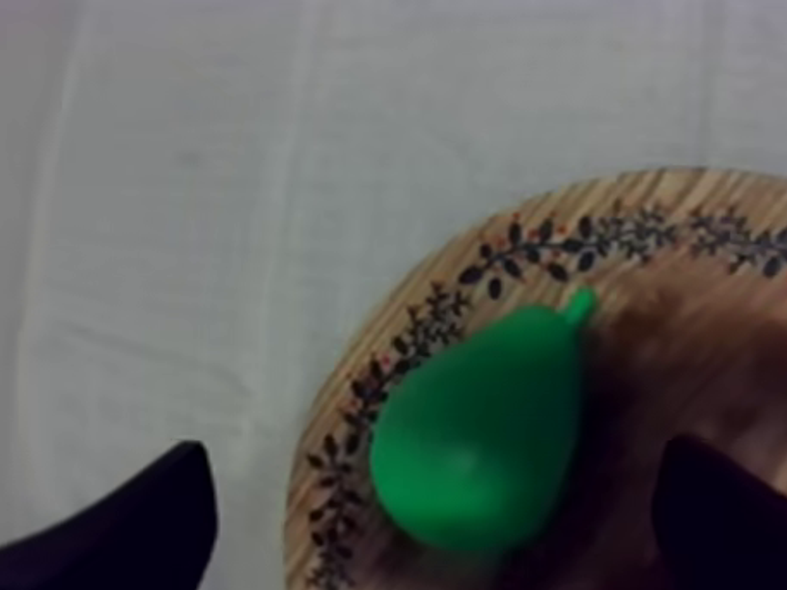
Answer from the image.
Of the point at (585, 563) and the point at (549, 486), the point at (585, 563) is lower.
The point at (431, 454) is 6.6 cm above the tabletop.
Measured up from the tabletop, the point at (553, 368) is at 3.8 cm.
